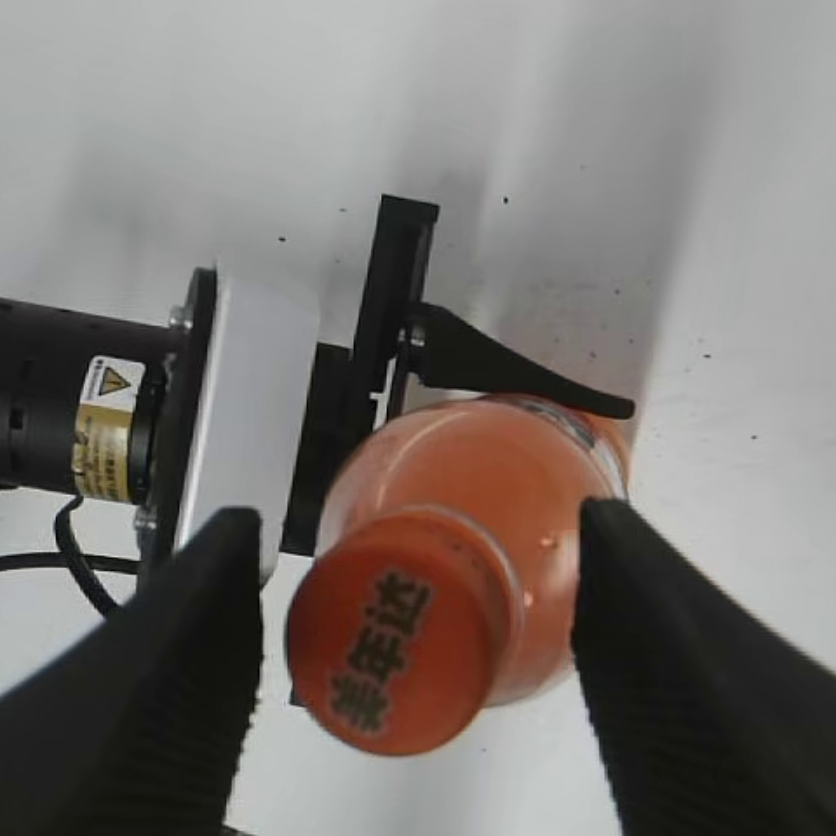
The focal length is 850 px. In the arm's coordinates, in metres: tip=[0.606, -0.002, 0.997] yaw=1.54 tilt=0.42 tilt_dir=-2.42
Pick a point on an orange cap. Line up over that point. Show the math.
Orange cap: at (399, 617)
Where the gripper would land: (420, 565)
Error right in the image ≈ 0.001 m
Error up in the image ≈ -0.002 m
Image right, in the arm's axes = (cos(yaw), sin(yaw)) = (cos(1.54), sin(1.54)) = (0.031, 1.000)
Image up, in the arm's axes = (-sin(yaw), cos(yaw)) = (-1.000, 0.031)
Move = error right × image right + error up × image up = 0.001 × (0.031, 1.000) + (-0.002) × (-1.000, 0.031) = (0.002, 0.001) m
Goal = tip + move = (0.606, -0.002) + (0.002, 0.001) = (0.608, -0.001) m
Distance to move = √(0.002² + 0.001²) = 0.002 m
Lined up already (within 0.02 m)? 0.002 < 0.02, so yes
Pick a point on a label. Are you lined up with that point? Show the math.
Label: at (114, 382)
Where the gripper would land: (420, 565)
Error right in the image ≈ -0.113 m
Error up in the image ≈ 0.013 m
Image right, in the arm's axes = (cos(yaw), sin(yaw)) = (cos(1.54), sin(1.54)) = (0.031, 1.000)
Image up, in the arm's axes = (-sin(yaw), cos(yaw)) = (-1.000, 0.031)
Move = error right × image right + error up × image up = -0.113 × (0.031, 1.000) + 0.013 × (-1.000, 0.031) = (-0.017, -0.113) m
Goal = tip + move = (0.606, -0.002) + (-0.017, -0.113) = (0.589, -0.115) m
Distance to move = √((-0.017)² + (-0.113)²) = 0.114 m
Lined up (within 0.02 m)? 0.114 ≥ 0.02, so no
